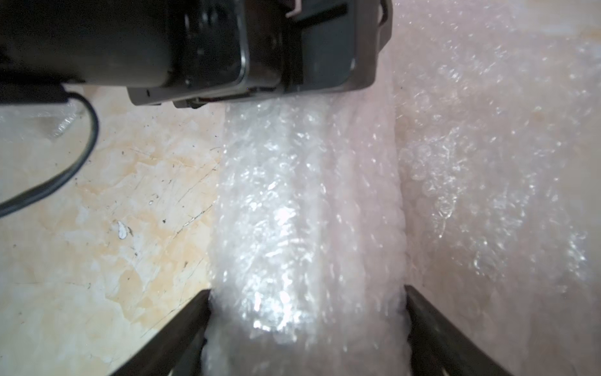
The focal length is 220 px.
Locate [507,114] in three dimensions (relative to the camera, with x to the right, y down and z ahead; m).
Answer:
(0.143, -0.047, 0.146)

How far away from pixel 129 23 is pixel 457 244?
0.595 feet

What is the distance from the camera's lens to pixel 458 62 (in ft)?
0.531

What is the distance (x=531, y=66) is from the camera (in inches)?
5.89

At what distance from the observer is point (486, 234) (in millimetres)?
133

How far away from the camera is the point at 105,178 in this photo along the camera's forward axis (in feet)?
0.699

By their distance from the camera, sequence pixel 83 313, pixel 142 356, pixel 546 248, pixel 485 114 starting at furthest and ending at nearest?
pixel 83 313 → pixel 485 114 → pixel 546 248 → pixel 142 356

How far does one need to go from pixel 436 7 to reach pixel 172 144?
259 mm

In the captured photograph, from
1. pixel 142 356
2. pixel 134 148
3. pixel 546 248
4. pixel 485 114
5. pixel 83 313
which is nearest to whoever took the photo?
pixel 142 356

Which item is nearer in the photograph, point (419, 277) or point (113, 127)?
point (419, 277)

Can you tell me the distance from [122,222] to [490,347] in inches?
11.04

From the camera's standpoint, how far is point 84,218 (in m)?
0.206

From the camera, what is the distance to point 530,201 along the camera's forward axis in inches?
5.17

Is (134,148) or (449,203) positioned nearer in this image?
(449,203)

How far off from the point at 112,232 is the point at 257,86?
0.691 feet

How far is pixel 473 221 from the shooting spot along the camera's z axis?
13.6cm

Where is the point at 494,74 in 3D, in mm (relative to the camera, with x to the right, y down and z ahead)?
(142, -77, 154)

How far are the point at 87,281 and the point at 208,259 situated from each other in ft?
0.372

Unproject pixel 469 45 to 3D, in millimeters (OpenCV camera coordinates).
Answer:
(131, -103, 163)

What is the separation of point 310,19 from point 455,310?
15.8 centimetres

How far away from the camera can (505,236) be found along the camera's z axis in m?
0.130

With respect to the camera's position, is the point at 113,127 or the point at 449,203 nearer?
the point at 449,203

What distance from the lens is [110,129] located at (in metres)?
0.230
